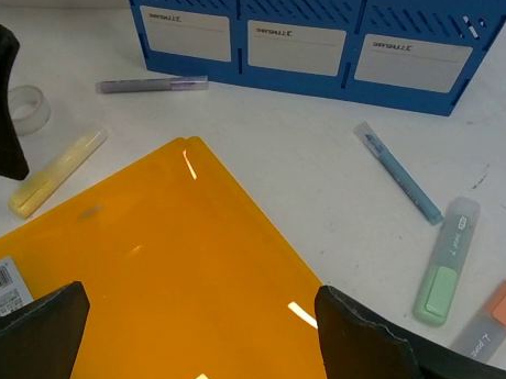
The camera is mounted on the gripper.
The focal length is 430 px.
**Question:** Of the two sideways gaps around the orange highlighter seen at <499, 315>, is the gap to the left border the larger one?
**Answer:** yes

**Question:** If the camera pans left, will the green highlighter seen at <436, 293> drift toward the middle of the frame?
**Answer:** no

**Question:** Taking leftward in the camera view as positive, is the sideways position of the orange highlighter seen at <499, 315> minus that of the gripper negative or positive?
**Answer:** negative

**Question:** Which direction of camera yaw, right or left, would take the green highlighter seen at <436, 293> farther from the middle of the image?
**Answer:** left

